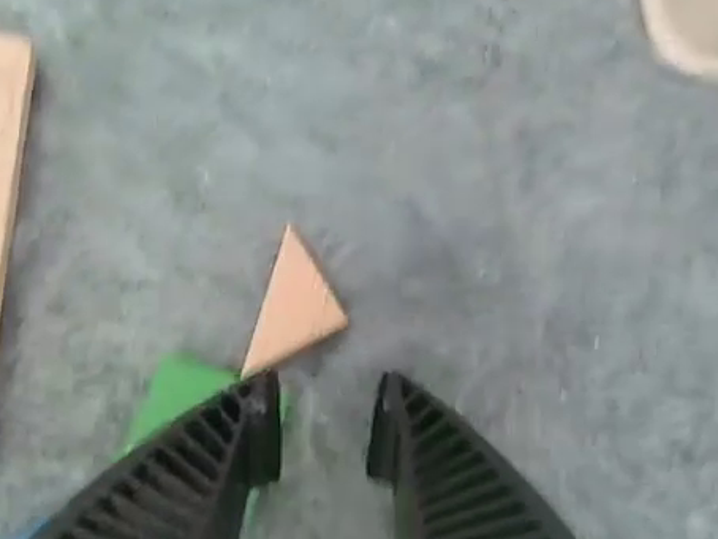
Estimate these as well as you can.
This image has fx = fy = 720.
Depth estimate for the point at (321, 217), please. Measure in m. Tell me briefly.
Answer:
Roughly 0.224 meters.
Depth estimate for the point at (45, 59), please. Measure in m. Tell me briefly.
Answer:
Roughly 0.214 meters.
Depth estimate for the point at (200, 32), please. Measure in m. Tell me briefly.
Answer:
Roughly 0.233 meters.
